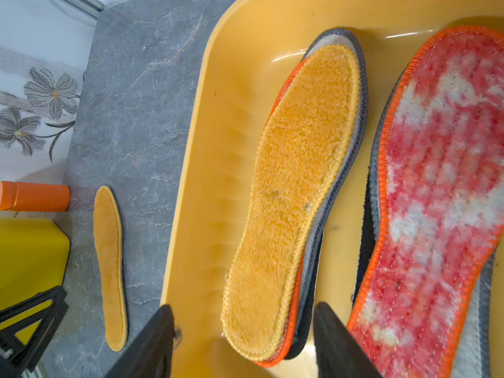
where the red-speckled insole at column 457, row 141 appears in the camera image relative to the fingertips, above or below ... above
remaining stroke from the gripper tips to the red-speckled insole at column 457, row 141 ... 0.088 metres
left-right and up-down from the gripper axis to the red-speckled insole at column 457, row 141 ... right 0.132 metres / up 0.034 metres
